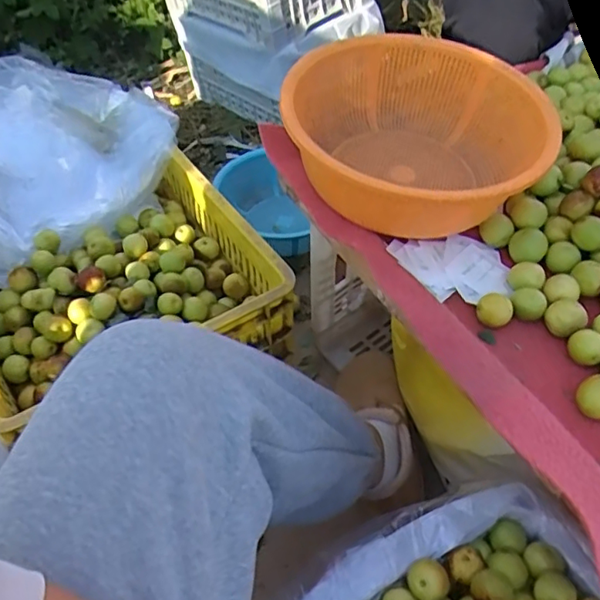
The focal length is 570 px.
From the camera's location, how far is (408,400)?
77.5 centimetres

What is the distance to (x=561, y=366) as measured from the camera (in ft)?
1.624

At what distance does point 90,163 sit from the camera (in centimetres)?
86.5

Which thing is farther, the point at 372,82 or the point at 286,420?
the point at 372,82

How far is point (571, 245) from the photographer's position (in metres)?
0.552

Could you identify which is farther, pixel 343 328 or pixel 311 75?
pixel 343 328

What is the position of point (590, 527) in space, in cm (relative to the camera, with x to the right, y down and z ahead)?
(18.9, 14.8, 37.1)

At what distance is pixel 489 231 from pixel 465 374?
7.63 inches

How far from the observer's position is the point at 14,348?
73.3 cm

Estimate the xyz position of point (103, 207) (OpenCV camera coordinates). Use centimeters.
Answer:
(-27.9, -13.2, 80.9)

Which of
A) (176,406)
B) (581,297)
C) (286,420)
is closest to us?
(176,406)

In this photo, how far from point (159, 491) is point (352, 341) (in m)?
0.615

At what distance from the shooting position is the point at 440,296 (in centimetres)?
54.0

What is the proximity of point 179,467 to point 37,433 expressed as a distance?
0.315ft

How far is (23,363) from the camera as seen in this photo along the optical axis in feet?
2.378

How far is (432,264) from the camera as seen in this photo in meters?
0.562

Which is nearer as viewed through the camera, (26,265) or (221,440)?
(221,440)

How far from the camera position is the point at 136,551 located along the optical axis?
35.2cm

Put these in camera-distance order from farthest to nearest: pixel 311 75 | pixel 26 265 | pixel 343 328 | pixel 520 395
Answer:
pixel 343 328 → pixel 26 265 → pixel 311 75 → pixel 520 395

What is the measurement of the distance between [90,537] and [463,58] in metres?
0.614

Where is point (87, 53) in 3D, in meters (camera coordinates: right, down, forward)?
(-0.673, -0.781, 1.801)

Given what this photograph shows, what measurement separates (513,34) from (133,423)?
2.238 feet

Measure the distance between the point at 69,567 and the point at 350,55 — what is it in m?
0.557
